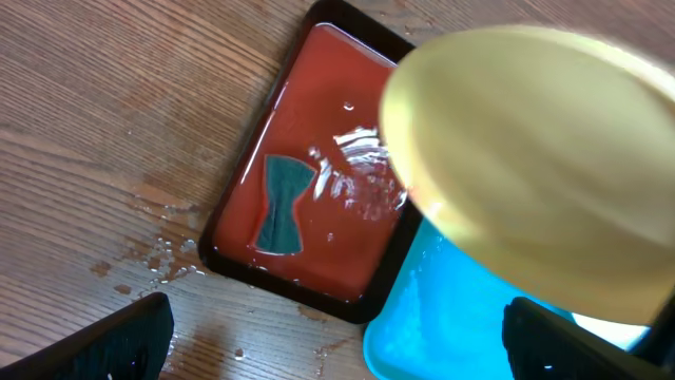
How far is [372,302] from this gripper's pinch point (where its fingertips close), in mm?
285

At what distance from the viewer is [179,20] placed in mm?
315

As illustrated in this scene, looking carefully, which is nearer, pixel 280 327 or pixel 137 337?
pixel 137 337

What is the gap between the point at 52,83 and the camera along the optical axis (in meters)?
0.295

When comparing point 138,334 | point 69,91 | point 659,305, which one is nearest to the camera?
point 138,334

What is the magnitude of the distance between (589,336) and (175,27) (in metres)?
0.366

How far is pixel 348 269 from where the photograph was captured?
367 millimetres

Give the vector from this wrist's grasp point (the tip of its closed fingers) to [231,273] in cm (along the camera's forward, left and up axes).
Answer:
(23.4, 10.3, -4.6)

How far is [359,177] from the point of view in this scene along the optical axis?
36.2 centimetres

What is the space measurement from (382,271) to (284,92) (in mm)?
213

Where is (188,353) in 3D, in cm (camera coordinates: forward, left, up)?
(33.8, 15.1, -16.1)

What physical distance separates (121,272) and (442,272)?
1.095 ft

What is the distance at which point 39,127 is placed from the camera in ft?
0.967

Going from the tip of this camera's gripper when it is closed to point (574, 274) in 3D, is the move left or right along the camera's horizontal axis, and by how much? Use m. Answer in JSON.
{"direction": "right", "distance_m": 0.139}

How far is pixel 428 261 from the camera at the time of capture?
15.46 inches

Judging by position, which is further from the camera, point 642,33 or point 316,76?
point 642,33

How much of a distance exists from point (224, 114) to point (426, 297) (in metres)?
0.296

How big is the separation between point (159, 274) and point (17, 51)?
22.6 cm

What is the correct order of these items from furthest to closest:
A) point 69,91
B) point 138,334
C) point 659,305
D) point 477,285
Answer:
point 477,285
point 69,91
point 659,305
point 138,334

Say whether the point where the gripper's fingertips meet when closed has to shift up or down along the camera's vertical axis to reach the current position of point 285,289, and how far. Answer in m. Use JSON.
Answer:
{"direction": "down", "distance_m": 0.066}

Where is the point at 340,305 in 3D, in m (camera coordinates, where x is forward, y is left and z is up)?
(0.365, 0.000, -0.122)

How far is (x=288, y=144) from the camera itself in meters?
0.343

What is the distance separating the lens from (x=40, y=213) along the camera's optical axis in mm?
299

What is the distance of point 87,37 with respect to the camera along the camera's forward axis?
29.8 cm

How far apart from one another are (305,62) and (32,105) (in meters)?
0.242

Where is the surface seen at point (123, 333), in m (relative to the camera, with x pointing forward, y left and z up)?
(0.074, 0.047, -0.031)

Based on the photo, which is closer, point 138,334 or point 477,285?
point 138,334
